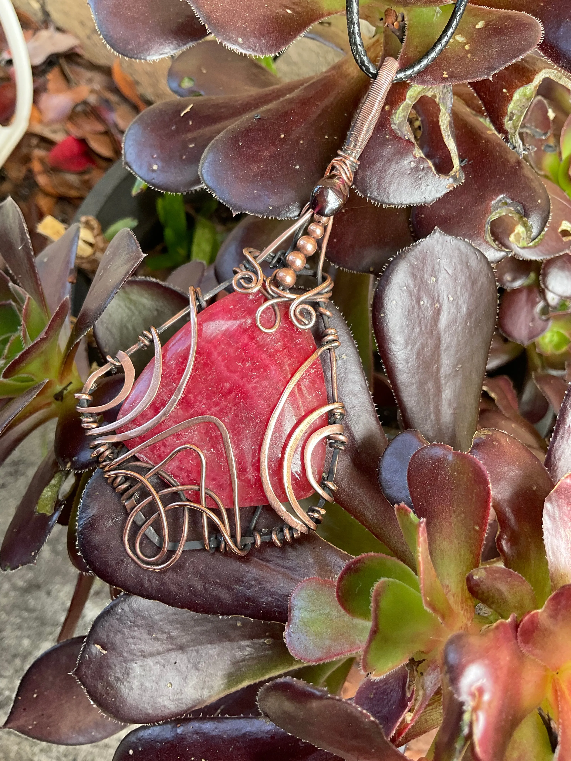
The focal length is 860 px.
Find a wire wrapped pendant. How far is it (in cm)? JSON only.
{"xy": [212, 409], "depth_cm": 15.5}
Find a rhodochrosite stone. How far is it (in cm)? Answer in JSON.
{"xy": [235, 399], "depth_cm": 15.5}
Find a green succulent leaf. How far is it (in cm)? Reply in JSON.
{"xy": [431, 580], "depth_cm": 12.6}
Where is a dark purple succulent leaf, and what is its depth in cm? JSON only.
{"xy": [201, 568], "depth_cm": 15.1}
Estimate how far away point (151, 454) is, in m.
0.154
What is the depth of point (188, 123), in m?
0.178
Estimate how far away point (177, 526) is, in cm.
15.4
